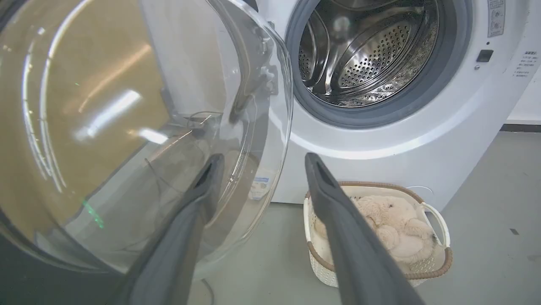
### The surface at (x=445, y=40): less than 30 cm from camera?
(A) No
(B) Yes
(A)

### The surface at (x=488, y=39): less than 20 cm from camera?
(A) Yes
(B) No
(B)

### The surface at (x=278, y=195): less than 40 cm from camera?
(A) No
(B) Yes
(A)

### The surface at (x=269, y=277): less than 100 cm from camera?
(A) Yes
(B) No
(A)

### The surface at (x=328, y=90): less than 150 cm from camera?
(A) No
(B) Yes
(B)

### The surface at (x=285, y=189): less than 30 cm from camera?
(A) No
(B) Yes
(A)

